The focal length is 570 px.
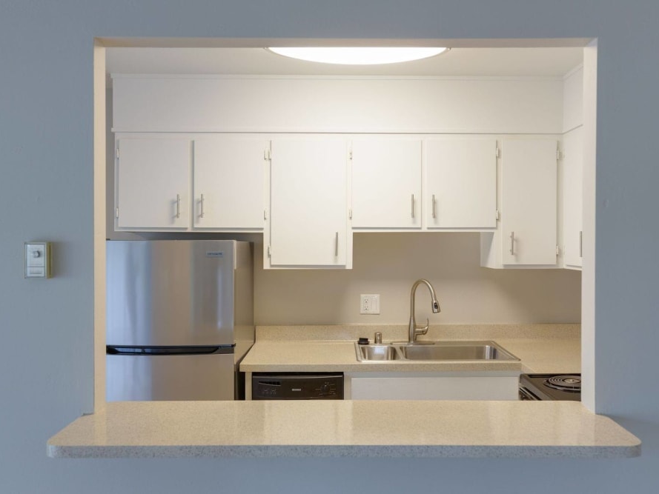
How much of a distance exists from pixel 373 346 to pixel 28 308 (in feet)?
7.06

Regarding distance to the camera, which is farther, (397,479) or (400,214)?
(400,214)

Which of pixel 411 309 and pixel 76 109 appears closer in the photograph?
pixel 76 109

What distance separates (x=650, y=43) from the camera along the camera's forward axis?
1475 millimetres

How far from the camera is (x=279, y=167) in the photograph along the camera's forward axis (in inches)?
121

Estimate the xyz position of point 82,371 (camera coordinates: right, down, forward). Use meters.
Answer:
(-0.64, 0.32, 1.49)

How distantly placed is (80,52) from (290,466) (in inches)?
47.2

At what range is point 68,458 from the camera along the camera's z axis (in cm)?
133

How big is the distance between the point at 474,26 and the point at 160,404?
4.36ft

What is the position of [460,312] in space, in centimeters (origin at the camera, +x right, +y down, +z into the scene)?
(81, 40, 351)

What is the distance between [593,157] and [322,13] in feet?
2.62

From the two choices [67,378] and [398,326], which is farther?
[398,326]

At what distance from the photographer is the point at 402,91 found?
309cm

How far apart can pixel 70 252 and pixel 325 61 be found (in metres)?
1.62

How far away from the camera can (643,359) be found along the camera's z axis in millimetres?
1479

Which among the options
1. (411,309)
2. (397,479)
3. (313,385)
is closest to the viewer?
(397,479)

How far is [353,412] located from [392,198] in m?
1.75

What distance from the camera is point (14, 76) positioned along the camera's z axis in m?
1.48

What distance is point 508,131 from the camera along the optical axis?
310 cm

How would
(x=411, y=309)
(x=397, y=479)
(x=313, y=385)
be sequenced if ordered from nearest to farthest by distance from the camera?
(x=397, y=479), (x=313, y=385), (x=411, y=309)

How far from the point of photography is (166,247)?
2.76 m

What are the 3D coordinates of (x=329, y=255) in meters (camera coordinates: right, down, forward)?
(0.00, 0.04, 3.10)

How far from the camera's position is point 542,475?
4.81ft
